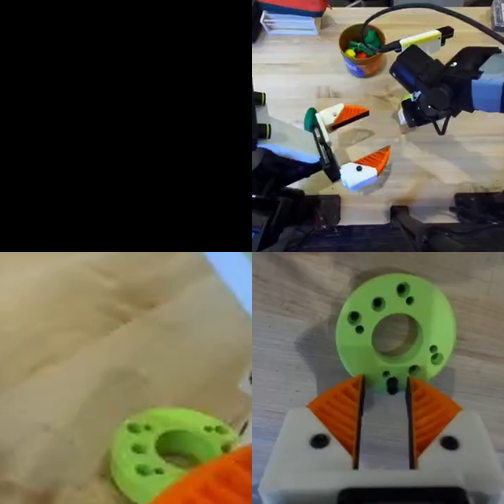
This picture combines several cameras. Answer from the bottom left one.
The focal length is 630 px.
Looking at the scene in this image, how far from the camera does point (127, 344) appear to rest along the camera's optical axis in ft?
1.724

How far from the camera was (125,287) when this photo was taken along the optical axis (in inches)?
23.90

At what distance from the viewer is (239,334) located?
22.28 inches

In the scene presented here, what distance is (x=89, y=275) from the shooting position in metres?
0.615

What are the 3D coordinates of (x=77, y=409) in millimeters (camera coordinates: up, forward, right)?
(-22, 448, -31)

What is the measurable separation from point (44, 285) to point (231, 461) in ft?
1.396

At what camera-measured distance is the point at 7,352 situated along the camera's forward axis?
49.3 centimetres

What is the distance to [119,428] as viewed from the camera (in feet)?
1.331

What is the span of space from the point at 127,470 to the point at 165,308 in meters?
0.240

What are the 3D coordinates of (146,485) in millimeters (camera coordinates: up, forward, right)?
(-63, 372, 12)

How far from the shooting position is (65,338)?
519 millimetres

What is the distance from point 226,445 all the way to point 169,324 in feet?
0.591

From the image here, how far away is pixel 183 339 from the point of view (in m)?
0.545

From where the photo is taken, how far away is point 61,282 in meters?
0.594

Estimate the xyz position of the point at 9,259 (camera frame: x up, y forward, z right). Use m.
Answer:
(0.102, 0.612, -0.098)
